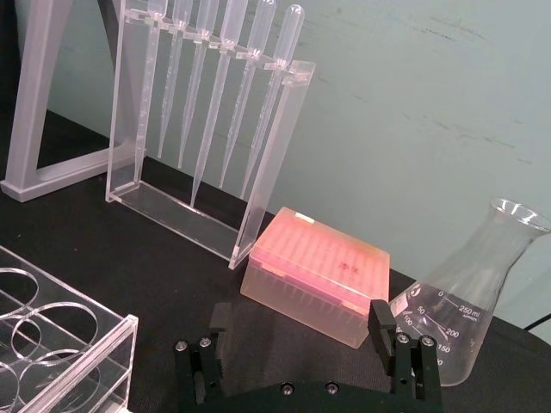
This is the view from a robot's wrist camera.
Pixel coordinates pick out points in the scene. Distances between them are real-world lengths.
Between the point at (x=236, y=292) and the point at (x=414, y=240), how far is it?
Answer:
About 502 mm.
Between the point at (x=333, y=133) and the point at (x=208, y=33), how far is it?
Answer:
About 420 mm.
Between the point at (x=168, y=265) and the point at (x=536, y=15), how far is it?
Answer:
About 594 mm.
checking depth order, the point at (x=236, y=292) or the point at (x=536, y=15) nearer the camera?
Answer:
The point at (x=236, y=292).
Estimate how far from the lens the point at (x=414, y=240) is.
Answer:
About 684 mm.
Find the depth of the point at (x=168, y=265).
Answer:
About 298 mm.
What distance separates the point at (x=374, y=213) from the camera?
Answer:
About 691 mm.
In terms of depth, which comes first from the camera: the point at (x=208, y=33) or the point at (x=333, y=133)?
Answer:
The point at (x=208, y=33).
